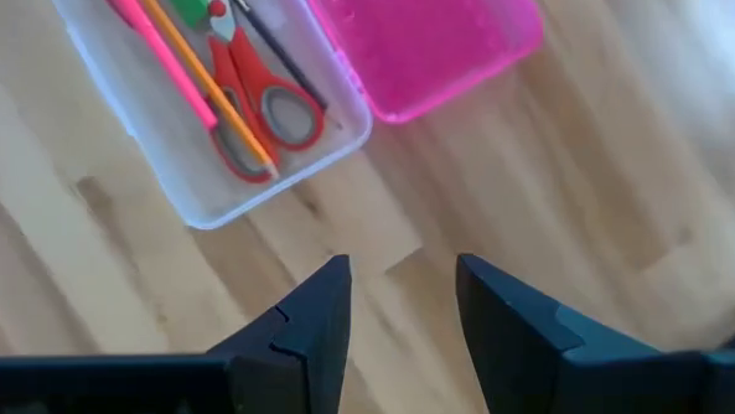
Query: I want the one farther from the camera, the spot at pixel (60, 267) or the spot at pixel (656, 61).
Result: The spot at pixel (656, 61)
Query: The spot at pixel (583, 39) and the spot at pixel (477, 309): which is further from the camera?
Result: The spot at pixel (583, 39)
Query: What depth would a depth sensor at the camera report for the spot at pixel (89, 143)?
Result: 26.7 centimeters
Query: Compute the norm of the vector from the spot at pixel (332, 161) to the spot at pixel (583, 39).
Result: 21.4 centimeters
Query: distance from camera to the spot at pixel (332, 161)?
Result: 27.7 centimeters
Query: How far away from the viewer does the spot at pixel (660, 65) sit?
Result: 31.0 centimeters
